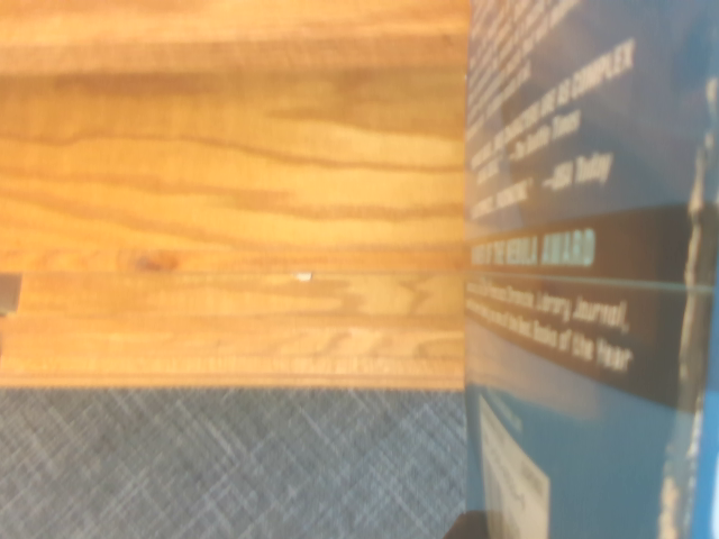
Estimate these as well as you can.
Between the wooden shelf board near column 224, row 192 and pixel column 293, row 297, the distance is 365 mm.
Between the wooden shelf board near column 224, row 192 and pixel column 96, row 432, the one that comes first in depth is the wooden shelf board near column 224, row 192.
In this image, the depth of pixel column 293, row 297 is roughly 882 mm.
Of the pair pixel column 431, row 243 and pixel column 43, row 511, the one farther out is pixel column 43, row 511.
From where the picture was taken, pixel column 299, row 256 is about 518 mm away.
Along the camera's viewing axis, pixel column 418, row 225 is 516 mm out.
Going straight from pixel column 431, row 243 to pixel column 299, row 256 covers 101 mm.
